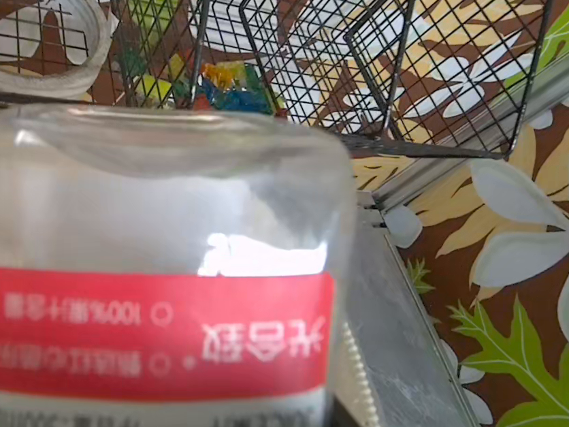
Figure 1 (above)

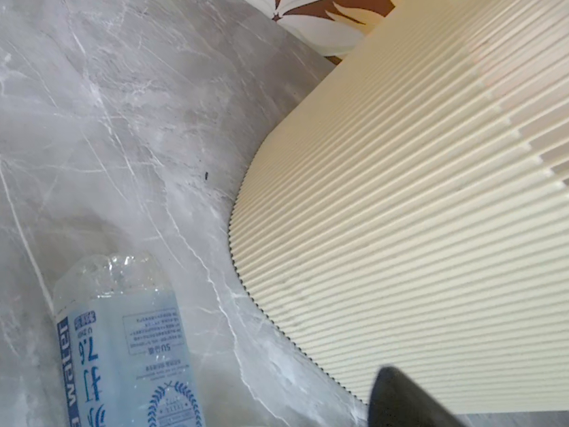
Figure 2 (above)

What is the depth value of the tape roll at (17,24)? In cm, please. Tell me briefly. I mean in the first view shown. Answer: It's 30 cm away.
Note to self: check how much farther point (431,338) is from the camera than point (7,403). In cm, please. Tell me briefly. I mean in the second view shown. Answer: Something like 9 cm.
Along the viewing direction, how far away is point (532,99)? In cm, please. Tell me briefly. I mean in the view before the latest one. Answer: I'd estimate 68 cm.
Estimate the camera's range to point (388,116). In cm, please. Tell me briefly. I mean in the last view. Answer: It's roughly 26 cm from the lens.
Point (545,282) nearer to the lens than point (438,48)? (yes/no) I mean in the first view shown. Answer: No
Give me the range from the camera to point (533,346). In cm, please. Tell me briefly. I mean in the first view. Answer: Roughly 72 cm.
